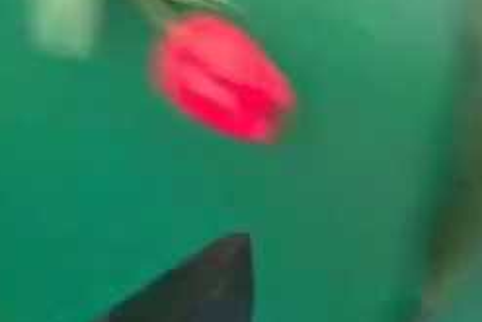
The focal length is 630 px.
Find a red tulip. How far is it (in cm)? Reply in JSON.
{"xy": [217, 75], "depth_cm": 21.4}
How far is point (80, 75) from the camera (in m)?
0.24
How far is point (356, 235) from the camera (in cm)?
25.3
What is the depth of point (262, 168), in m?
0.25
